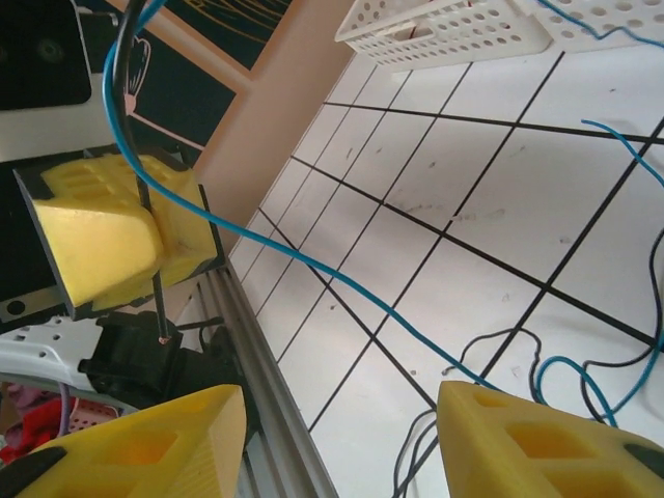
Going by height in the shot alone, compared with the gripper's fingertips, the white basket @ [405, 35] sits higher.
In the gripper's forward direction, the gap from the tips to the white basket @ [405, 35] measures 37.4 cm.
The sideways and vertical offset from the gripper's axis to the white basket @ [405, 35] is 6.7 cm right and 8.5 cm up.
